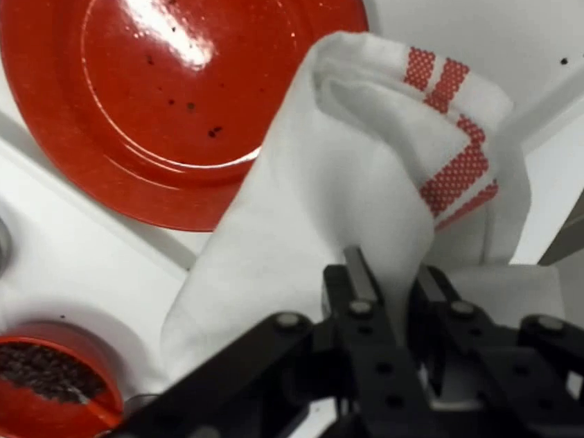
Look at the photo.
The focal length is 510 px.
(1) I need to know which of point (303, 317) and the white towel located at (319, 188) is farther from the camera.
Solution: The white towel located at (319, 188).
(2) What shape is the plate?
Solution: The plate is round.
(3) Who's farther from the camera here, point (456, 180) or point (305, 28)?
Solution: Point (305, 28).
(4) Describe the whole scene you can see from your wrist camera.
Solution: My black gripper is over a white cloth with red patterned stripes, which is bunched up between its fingers. Behind it is a shiny red plate with a few dark crumbs on it, and a red container holding dark bits is in the lower left corner. The surfaces around them are mostly white.
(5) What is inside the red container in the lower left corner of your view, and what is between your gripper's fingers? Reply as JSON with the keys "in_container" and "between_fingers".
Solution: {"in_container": "small dark bits", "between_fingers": "white cloth with red stripes"}
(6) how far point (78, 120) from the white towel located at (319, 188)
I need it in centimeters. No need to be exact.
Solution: 30 centimetres.
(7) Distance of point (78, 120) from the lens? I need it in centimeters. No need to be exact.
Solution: 39 centimetres.
